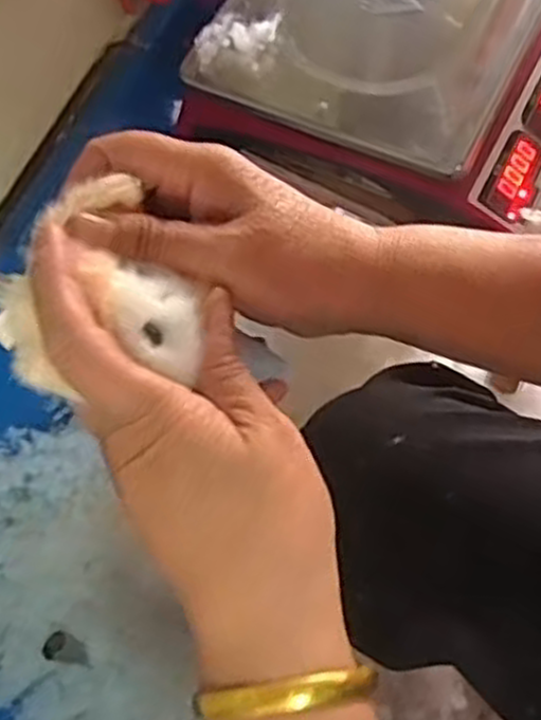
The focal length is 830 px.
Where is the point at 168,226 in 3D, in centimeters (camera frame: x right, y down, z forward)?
(-3.6, -5.0, 31.3)

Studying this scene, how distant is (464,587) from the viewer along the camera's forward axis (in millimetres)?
440

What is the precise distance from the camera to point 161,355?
0.950ft

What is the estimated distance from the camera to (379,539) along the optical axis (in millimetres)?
462

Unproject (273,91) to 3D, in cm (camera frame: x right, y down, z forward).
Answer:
(0.4, -19.2, 59.3)

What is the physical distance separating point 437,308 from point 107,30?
38.1 centimetres

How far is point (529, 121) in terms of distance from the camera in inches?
23.66

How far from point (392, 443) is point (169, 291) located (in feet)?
0.67

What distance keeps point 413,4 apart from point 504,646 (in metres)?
0.46

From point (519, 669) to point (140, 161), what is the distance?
12.98 inches

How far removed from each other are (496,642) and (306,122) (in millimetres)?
366

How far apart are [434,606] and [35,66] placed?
15.87 inches

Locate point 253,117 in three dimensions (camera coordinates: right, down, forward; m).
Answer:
(-0.010, -0.178, 0.611)

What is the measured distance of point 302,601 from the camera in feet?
0.90

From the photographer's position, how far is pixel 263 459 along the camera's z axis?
0.28 m

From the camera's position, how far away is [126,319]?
0.29 metres

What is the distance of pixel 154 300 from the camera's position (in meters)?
0.29

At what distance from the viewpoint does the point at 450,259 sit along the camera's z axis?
1.061 ft
